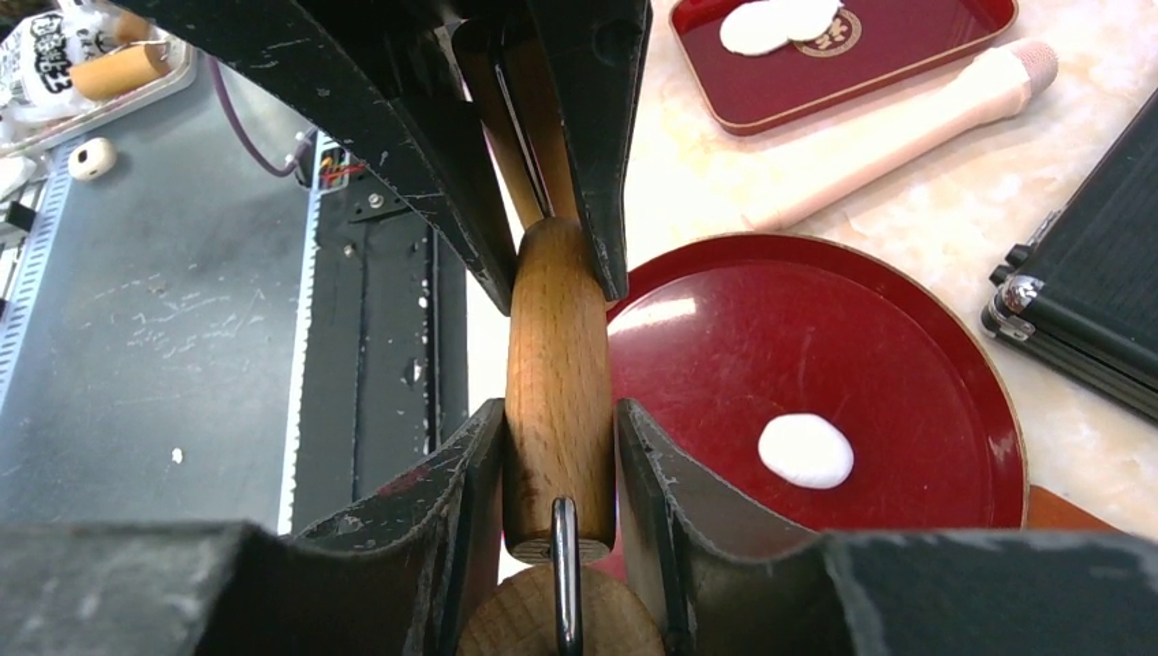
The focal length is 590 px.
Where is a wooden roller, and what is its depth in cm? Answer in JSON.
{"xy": [560, 457], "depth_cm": 12.0}
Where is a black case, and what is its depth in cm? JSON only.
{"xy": [1071, 310], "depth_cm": 31.6}
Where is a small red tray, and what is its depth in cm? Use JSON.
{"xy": [891, 40], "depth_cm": 48.2}
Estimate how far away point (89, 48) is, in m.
0.707
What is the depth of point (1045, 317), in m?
0.324
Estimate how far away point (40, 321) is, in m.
0.618
